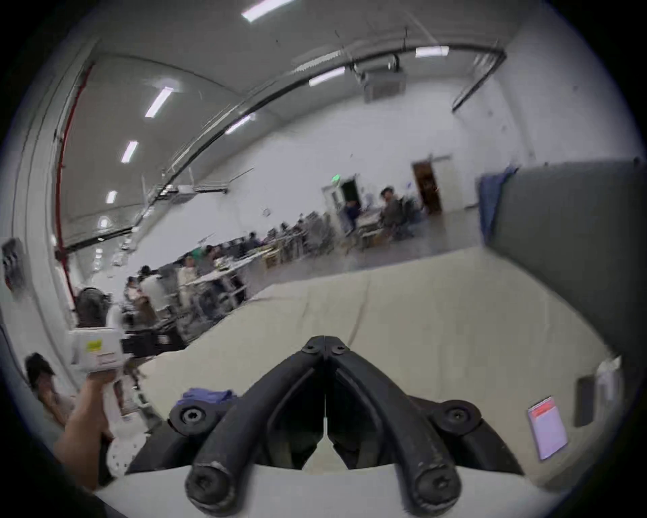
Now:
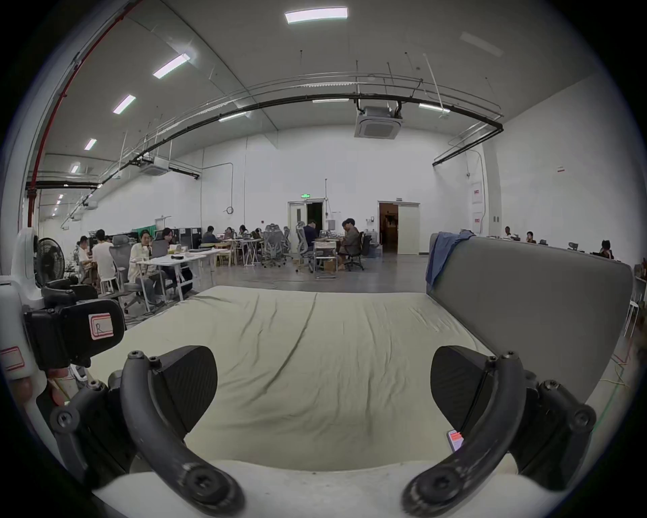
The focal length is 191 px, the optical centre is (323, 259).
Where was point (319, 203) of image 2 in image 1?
[352, 181]
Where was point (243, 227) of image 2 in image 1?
[283, 224]
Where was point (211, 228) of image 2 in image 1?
[253, 233]
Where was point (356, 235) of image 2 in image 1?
[397, 203]
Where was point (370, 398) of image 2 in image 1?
[443, 376]
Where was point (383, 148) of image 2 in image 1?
[397, 109]
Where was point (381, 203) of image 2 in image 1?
[414, 165]
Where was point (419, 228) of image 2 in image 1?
[457, 181]
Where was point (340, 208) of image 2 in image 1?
[373, 180]
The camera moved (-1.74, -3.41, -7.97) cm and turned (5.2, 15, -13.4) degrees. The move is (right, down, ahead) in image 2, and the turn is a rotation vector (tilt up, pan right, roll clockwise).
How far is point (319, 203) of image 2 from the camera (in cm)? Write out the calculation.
Same point in image 1: (352, 181)
Lens distortion: small
With the camera's turn undone = (352, 181) rotated by (-5.2, -15, 13.4) degrees = (317, 204)
Parallax in x = 317 - 319 = -2 px, too small to triangulate
Depth by eye ~ 727.0 cm
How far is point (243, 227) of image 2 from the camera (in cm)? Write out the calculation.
Same point in image 1: (283, 224)
Lens distortion: small
With the camera's turn undone = (283, 224) rotated by (-5.2, -15, 13.4) degrees = (236, 224)
Parallax in x = 236 - 243 = -7 px, too small to triangulate
Depth by eye ~ 666.4 cm
